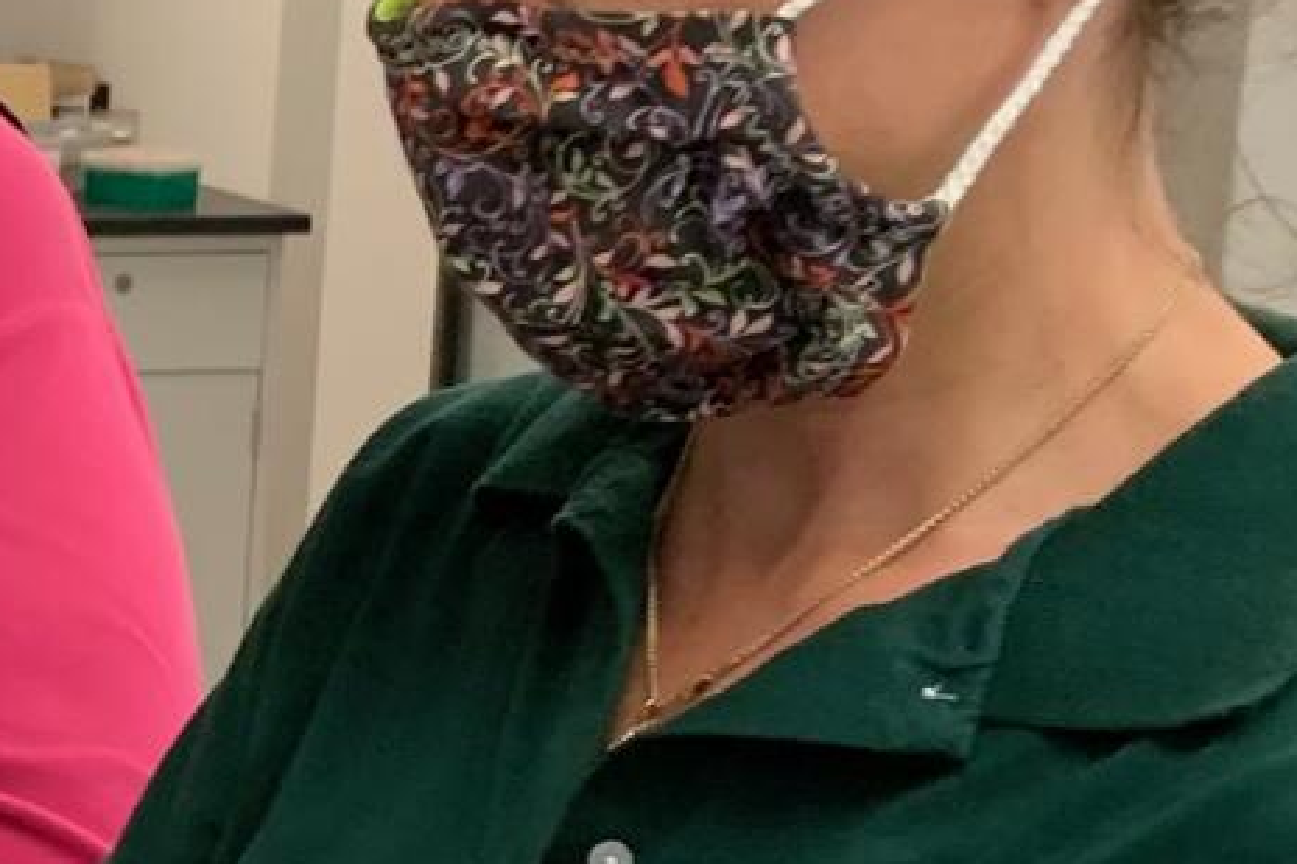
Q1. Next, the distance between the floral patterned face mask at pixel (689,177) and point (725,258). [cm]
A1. Roughly 1.8 centimeters.

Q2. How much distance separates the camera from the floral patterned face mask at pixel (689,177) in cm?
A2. Roughly 113.9 centimeters.

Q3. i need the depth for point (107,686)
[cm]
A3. Roughly 158.0 centimeters.

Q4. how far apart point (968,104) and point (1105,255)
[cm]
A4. Roughly 5.0 centimeters.

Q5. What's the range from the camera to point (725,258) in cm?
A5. Roughly 114.5 centimeters.

